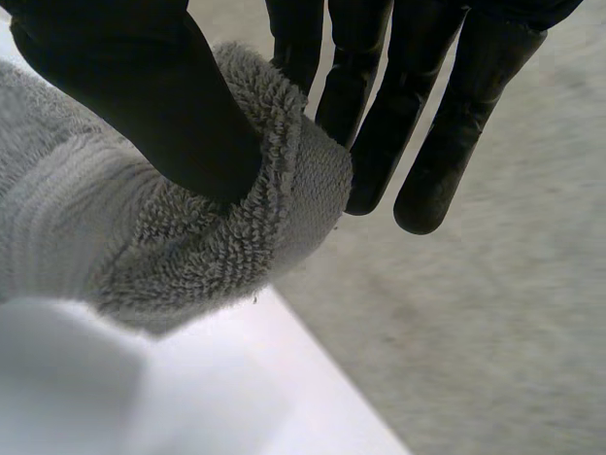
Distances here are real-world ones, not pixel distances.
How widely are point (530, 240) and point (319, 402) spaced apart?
1.316ft

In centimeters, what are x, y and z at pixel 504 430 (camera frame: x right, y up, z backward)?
(31.1, -31.2, -58.8)

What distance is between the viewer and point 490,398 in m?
0.593

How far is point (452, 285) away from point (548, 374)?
0.597ft

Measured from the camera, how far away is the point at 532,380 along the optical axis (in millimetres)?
568

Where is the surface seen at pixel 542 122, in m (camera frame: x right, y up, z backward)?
(0.342, 0.151, -0.540)

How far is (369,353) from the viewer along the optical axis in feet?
2.183

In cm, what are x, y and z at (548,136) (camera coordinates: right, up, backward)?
(34.9, 12.9, -53.8)

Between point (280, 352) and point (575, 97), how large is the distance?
1.863 feet

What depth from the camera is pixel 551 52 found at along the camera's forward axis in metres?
0.530

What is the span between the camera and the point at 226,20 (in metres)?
0.740

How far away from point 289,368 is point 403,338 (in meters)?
0.195

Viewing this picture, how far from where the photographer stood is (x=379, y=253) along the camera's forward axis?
2.126 feet

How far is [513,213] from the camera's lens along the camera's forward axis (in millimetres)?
563

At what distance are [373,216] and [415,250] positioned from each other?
8.8 cm

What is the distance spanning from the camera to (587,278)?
53.1 centimetres

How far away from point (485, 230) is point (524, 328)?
0.507ft

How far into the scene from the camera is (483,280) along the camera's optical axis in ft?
1.922
